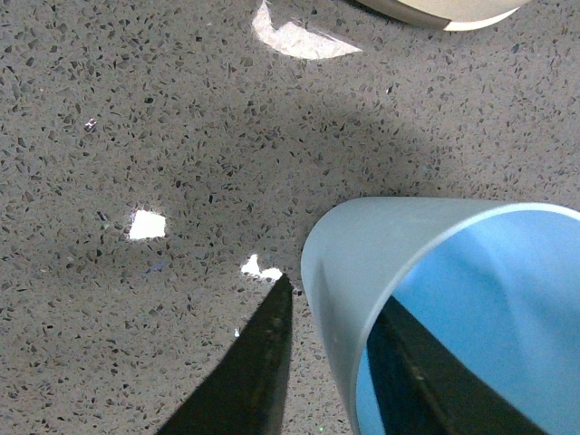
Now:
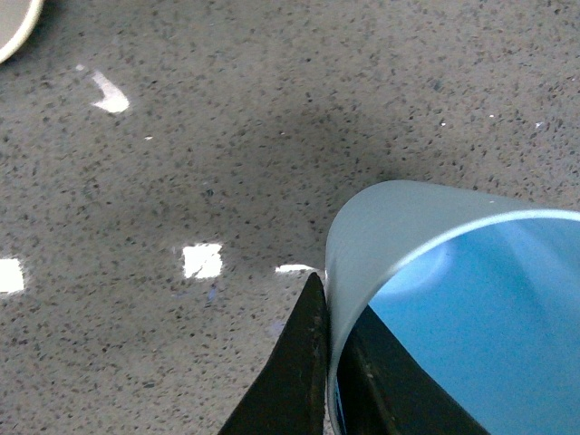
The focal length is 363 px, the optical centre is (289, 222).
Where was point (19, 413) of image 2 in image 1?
hidden
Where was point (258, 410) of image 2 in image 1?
on the gripper
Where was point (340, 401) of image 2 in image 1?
on the gripper
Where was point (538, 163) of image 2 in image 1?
out of view
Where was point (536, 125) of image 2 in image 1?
out of view
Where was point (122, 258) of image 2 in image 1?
hidden
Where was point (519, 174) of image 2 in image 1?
out of view
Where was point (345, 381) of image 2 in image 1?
on the gripper
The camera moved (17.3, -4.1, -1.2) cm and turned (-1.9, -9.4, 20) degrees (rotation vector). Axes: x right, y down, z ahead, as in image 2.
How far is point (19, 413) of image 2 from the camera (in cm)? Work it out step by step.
Match in image 1: hidden, so can't triangulate
Depth by eye ≈ 17.3 cm
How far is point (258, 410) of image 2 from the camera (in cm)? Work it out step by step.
Match in image 1: it moves with the camera, so can't triangulate
Depth by eye ≈ 5.7 cm
